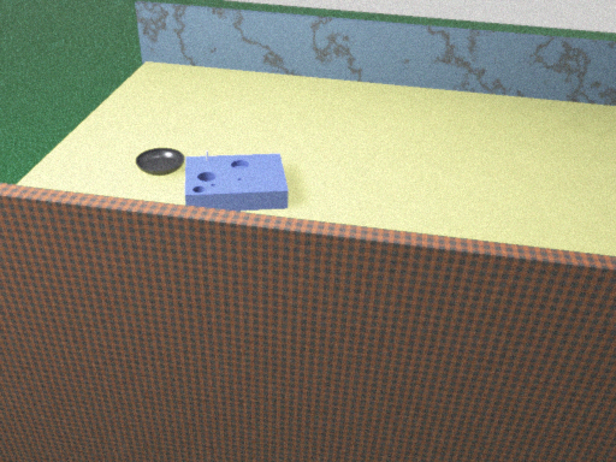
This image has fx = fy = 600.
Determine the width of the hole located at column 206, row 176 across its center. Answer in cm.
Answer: approx. 3.5cm
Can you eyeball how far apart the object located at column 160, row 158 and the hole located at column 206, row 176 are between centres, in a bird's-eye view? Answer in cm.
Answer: approx. 14.3cm
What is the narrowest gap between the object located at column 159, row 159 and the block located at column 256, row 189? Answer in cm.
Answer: approx. 1.3cm
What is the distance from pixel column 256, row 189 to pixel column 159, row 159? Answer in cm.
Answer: approx. 26.7cm
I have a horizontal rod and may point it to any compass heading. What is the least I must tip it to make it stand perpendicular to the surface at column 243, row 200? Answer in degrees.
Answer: approx. 0 degrees
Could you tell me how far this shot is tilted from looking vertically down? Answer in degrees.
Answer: approx. 54 degrees
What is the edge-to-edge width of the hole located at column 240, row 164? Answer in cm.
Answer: approx. 3.5cm
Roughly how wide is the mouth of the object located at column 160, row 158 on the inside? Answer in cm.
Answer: approx. 9.1cm
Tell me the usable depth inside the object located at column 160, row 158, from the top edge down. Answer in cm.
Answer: approx. 1.6cm
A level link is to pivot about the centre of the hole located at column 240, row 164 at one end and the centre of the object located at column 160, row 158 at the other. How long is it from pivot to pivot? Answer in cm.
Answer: approx. 17.1cm
